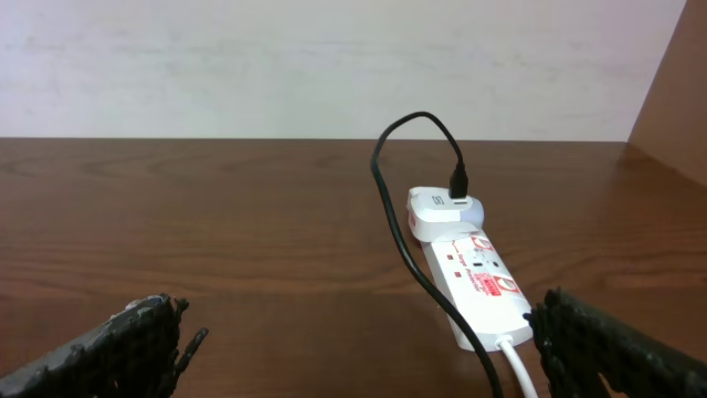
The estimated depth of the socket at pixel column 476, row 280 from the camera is 301mm.
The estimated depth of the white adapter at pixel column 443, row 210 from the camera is 350mm.
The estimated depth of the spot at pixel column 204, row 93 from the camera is 565mm.
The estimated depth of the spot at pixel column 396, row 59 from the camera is 562mm.
